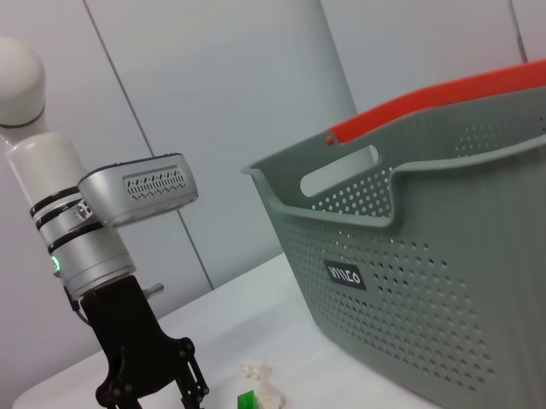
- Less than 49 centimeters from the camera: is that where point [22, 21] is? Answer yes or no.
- No.
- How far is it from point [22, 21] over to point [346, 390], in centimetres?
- My estimate is 63.0 centimeters.
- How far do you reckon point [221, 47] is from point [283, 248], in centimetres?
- Best guess: 42.0 centimeters.
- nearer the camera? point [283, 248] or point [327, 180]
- Point [283, 248] is the nearer one.
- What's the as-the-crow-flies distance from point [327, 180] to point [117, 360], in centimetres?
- I get 55.2 centimeters.
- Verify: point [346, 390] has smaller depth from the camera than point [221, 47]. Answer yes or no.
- Yes.
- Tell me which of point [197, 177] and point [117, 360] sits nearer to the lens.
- That would be point [117, 360].
